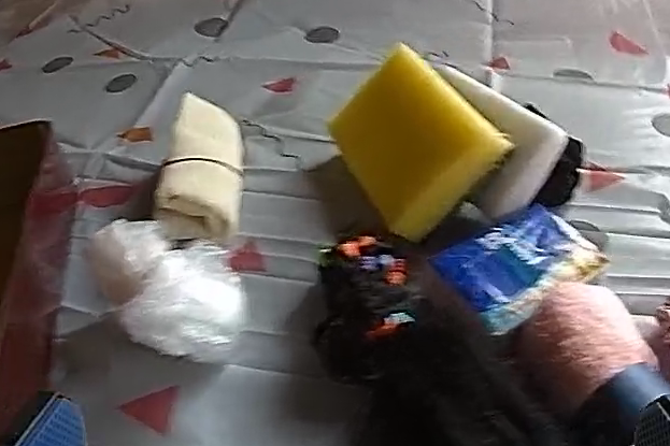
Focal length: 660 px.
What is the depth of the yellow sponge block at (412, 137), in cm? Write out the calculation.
Actual size ~ 7.0 cm
Endpoints: (362, 188), (457, 93)
Size in the image = sqrt((457 - 362)**2 + (188 - 93)**2) = 134 px
Depth = focal length * actual size / size in the image = 660 * 7.0 / 134 = 34.5 cm
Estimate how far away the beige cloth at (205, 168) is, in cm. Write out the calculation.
Actual size ~ 4.3 cm
Endpoints: (163, 164), (241, 173)
Size in the image = sqrt((241 - 163)**2 + (173 - 164)**2) = 79 px
Depth = focal length * actual size / size in the image = 660 * 4.3 / 79 = 35.9 cm
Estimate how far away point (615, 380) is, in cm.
22.5
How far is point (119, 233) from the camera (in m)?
0.28
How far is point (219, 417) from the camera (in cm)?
25.9
